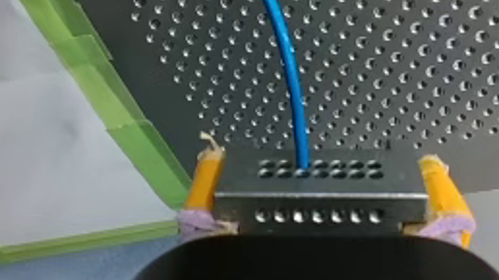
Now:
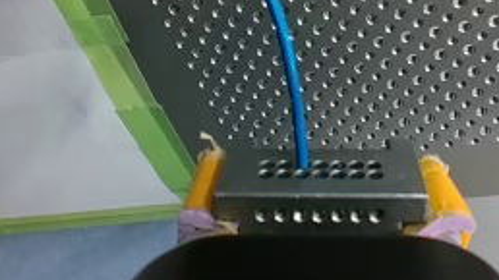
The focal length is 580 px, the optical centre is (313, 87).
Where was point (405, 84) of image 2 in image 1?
[392, 82]
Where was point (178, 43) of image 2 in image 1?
[162, 57]
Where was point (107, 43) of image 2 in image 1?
[91, 62]
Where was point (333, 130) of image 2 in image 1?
[325, 134]
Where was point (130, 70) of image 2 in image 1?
[117, 88]
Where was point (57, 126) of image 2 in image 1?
[50, 150]
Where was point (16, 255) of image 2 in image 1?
out of view
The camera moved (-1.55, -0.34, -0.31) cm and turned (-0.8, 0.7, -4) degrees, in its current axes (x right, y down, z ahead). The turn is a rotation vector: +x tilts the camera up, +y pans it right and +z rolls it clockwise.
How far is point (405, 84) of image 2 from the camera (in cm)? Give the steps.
In image 1: (392, 82)
Lens distortion: small
Without the rotation = (392, 82) rotated by (0.8, -0.7, 4) degrees = (385, 79)
Disparity in x = 385 − 405 = -20 px
Pixels from centre = 385 − 313 = 72 px
Depth = (focal length × move right − pixels from centre × move ahead) / disparity = (580 × (-1.55) − 72 × (-0.31)) / (-20) = (-899 − (-22.32)) / (-20) = -876.68 / (-20) = 43.8 cm
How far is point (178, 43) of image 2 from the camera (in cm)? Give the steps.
In image 1: (162, 57)
Lens distortion: small
Without the rotation = (162, 57) rotated by (0.8, -0.7, 4) degrees = (157, 38)
Disparity in x = 157 − 178 = -21 px
Pixels from centre = 157 − 313 = -156 px
Depth = (focal length × move right − pixels from centre × move ahead) / disparity = (580 × (-1.55) − (-156) × (-0.31)) / (-21) = (-899 − 48.36) / (-21) = -947.36 / (-21) = 45.1 cm
